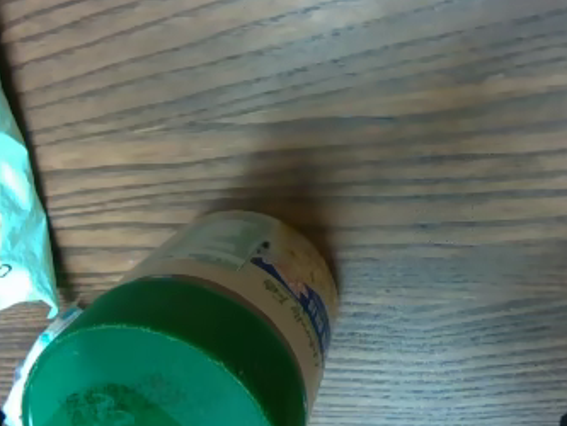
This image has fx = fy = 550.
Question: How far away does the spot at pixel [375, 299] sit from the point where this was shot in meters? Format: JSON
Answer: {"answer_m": 0.193}

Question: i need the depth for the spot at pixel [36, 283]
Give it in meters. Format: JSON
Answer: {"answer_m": 0.203}

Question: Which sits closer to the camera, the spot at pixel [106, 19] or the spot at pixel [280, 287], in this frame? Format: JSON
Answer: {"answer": "spot at pixel [280, 287]"}

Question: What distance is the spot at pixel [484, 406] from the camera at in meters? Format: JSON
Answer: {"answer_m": 0.195}

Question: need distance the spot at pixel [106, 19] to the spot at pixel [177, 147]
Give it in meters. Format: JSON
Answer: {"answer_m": 0.047}

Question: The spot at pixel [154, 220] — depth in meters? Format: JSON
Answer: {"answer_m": 0.203}

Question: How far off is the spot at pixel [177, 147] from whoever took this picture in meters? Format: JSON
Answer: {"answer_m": 0.192}

